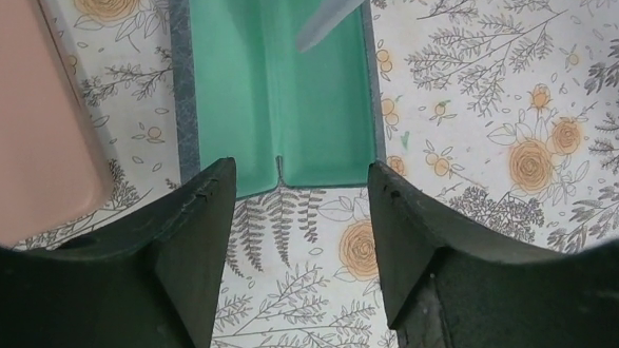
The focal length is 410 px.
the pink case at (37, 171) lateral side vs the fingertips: left
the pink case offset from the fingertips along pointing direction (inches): 1.3
